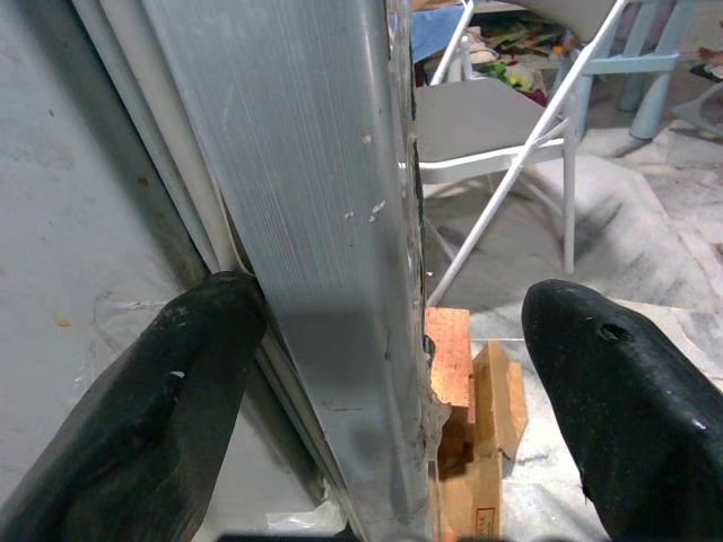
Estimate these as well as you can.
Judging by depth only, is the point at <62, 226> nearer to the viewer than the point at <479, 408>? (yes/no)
Yes.
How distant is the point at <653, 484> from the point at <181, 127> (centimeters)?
8.7
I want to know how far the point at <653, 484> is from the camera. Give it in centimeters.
6.1
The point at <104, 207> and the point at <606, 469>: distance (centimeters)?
9.3
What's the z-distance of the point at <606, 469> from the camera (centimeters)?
7.0
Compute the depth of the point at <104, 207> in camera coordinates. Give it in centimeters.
7.9
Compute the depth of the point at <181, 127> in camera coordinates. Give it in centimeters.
7.4
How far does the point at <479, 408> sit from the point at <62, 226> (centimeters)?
84.1
